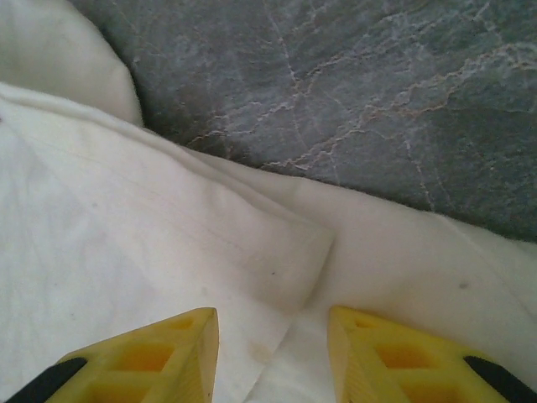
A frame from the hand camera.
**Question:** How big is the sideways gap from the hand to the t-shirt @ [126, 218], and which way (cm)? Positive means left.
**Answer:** 6.0

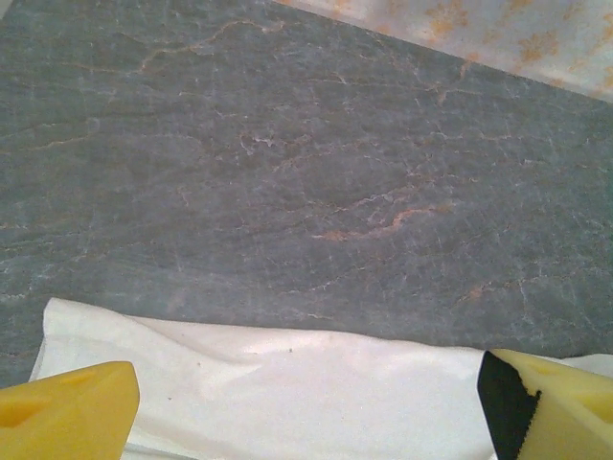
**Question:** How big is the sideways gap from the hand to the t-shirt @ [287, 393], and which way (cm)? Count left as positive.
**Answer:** 1.6

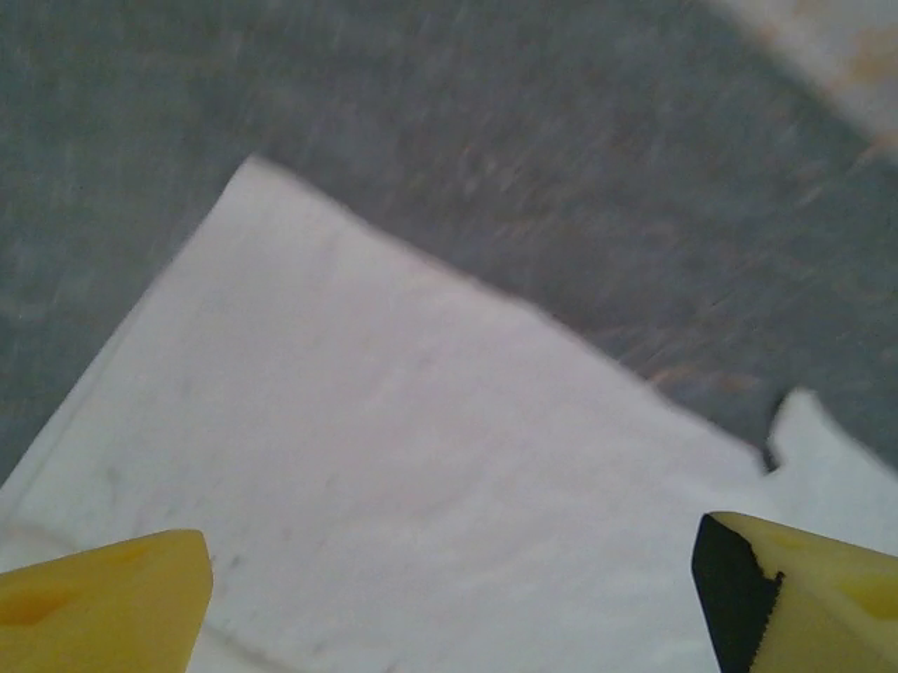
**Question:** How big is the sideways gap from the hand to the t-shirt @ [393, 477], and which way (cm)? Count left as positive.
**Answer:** 3.1

